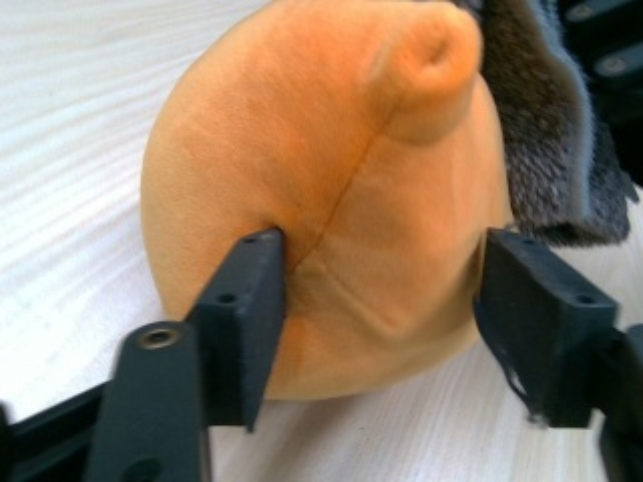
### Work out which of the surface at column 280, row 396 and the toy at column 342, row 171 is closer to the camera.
The toy at column 342, row 171

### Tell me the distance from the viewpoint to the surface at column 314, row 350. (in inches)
4.0in

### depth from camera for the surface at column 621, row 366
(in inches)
2.5in

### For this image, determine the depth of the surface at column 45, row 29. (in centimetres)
27.4cm

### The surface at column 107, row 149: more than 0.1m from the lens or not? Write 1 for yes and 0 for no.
1

